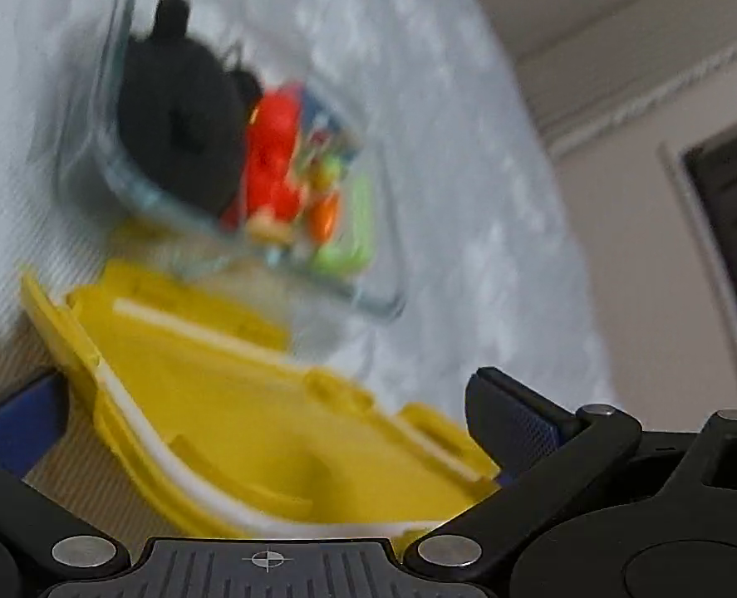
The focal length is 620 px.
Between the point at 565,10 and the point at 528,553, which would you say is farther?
the point at 565,10

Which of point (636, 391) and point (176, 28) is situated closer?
point (176, 28)

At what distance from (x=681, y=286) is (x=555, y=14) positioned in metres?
0.948

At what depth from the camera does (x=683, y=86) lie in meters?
1.736

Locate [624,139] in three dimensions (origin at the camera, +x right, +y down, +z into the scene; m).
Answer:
(0.842, -0.481, 1.846)

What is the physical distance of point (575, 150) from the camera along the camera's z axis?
193.2cm

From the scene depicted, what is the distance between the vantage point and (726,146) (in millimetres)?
1721

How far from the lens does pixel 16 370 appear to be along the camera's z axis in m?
0.186

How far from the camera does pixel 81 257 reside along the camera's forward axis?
0.225m

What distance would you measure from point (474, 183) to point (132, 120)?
0.511 meters

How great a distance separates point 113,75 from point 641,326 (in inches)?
71.15

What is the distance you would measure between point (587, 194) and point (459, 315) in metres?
1.560

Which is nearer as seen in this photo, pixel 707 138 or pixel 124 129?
pixel 124 129

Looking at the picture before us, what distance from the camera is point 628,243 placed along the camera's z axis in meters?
1.806

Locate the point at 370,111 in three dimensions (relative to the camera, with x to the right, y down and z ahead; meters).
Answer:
(0.004, -0.156, 0.507)

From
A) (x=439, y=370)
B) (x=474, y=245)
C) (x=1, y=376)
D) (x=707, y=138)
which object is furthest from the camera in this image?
(x=707, y=138)

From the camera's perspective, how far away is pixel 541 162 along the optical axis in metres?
1.024

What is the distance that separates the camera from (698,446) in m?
0.085

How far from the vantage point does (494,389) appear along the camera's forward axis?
0.432ft

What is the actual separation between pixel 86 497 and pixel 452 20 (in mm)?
906

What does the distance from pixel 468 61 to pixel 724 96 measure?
4.302ft

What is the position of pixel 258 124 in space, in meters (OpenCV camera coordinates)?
(-0.051, -0.082, 0.284)

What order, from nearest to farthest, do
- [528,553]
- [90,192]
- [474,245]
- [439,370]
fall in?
[528,553], [90,192], [439,370], [474,245]
